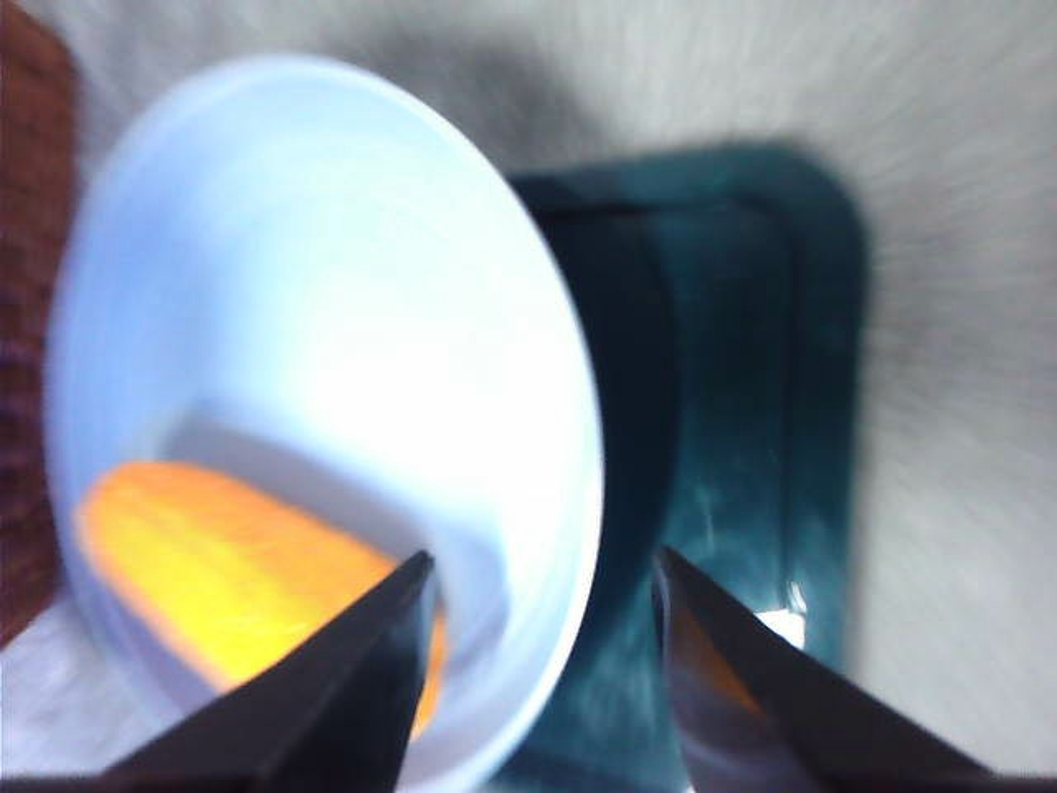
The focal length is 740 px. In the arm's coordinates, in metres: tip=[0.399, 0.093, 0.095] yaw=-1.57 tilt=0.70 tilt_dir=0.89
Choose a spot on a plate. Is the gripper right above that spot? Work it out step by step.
Plate: at (332, 298)
Going straight down, the gripper lands at: (687, 532)
Error right in the image ≈ -0.105 m
Error up in the image ≈ 0.062 m
Image right, in the arm's axes = (cos(yaw), sin(yaw)) = (cos(-1.57), sin(-1.57)) = (0.001, -1.000)
Image up, in the arm's axes = (-sin(yaw), cos(yaw)) = (1.000, 0.001)
Move = error right × image right + error up × image up = -0.105 × (0.001, -1.000) + 0.062 × (1.000, 0.001) = (0.062, 0.105) m
Target = tip + move = (0.399, 0.093) + (0.062, 0.105) = (0.461, 0.198) m
Length of the move = √(0.062² + 0.105²) = 0.122 m
Lined up (within 0.02 m)? 0.122 ≥ 0.02, so no
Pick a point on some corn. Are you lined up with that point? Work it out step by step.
Corn: at (217, 579)
Going straight down, the gripper lands at: (687, 532)
Error right in the image ≈ -0.107 m
Error up in the image ≈ -0.016 m
Image right, in the arm's axes = (cos(yaw), sin(yaw)) = (cos(-1.57), sin(-1.57)) = (0.001, -1.000)
Image up, in the arm's axes = (-sin(yaw), cos(yaw)) = (1.000, 0.001)
Move = error right × image right + error up × image up = -0.107 × (0.001, -1.000) + (-0.016) × (1.000, 0.001) = (-0.016, 0.107) m
Target = tip + move = (0.399, 0.093) + (-0.016, 0.107) = (0.383, 0.200) m
Length of the move = √((-0.016)² + 0.107²) = 0.108 m
Lined up (within 0.02 m)? 0.108 ≥ 0.02, so no
